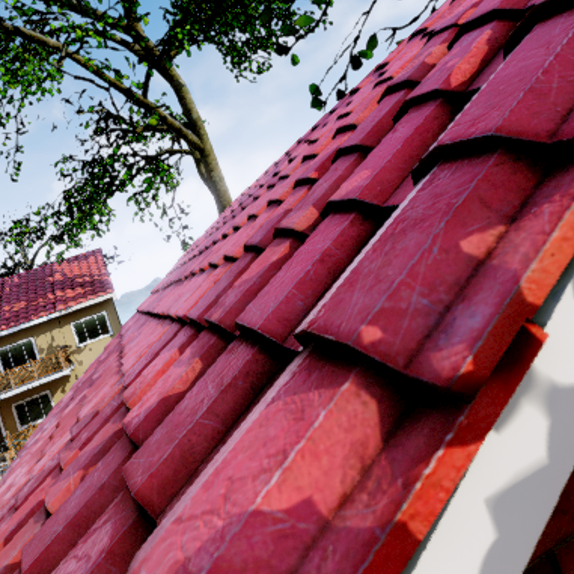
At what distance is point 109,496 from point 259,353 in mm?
810

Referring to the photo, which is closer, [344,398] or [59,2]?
[344,398]

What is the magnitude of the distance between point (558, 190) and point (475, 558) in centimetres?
54

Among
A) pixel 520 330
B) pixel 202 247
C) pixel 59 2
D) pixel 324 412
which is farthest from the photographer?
pixel 59 2

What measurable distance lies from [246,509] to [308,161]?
2.78 metres

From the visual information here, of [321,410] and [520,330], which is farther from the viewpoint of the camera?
[321,410]

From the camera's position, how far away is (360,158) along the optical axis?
2.04m

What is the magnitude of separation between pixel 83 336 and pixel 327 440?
93.5 feet

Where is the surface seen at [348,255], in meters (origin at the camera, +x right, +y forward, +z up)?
(0.17, 1.36, 0.10)

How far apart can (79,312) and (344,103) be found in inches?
1002

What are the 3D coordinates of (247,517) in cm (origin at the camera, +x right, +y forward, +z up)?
(-6, 73, -32)

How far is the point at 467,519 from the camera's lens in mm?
676

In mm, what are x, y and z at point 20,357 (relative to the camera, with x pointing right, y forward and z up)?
(-14484, 25627, -3733)

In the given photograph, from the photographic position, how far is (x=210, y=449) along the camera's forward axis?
3.96 feet

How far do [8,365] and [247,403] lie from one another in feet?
94.1

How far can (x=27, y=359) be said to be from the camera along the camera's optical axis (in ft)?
84.5

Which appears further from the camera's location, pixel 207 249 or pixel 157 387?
pixel 207 249

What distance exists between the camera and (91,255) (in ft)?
101

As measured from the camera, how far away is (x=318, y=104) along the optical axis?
5.60 metres

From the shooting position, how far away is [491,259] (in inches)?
31.3

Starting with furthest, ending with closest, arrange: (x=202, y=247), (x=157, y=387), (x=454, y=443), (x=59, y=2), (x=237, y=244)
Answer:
(x=59, y=2), (x=202, y=247), (x=237, y=244), (x=157, y=387), (x=454, y=443)

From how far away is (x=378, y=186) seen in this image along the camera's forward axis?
1427 millimetres

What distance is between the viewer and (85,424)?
3.19m
